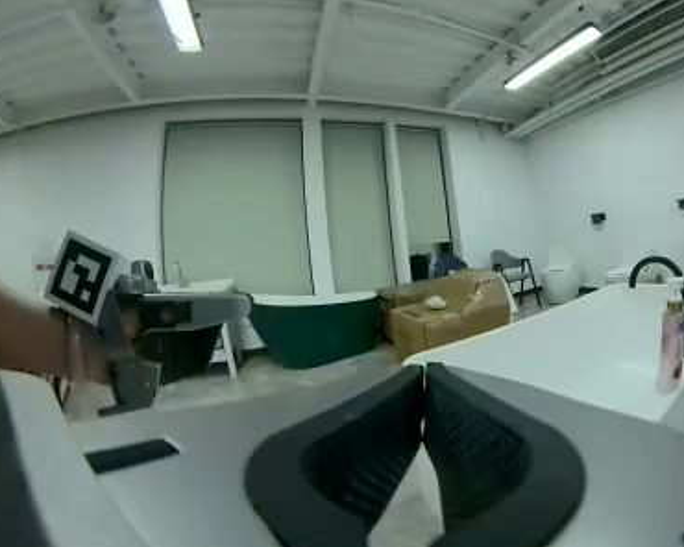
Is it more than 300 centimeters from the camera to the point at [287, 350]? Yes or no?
no
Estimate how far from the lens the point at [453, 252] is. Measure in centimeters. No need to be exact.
355
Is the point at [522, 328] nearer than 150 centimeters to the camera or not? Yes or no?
yes
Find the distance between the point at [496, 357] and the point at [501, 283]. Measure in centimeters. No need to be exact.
118
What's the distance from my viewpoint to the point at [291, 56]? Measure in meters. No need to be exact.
2.38
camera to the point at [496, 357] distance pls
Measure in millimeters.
939
